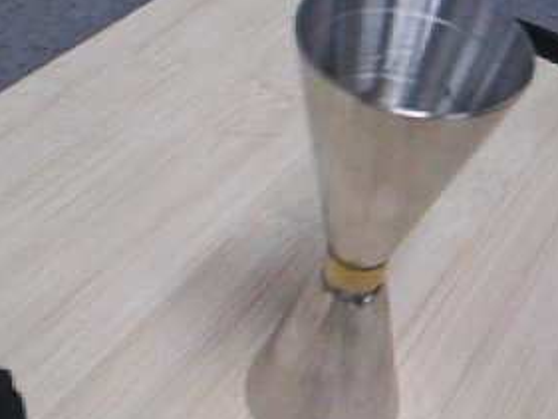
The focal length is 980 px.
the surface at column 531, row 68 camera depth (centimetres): 18.1
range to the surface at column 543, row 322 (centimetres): 29.3
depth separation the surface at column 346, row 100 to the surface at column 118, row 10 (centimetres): 23.5
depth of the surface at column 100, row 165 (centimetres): 31.4
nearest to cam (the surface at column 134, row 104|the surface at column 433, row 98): surface at column 433, row 98
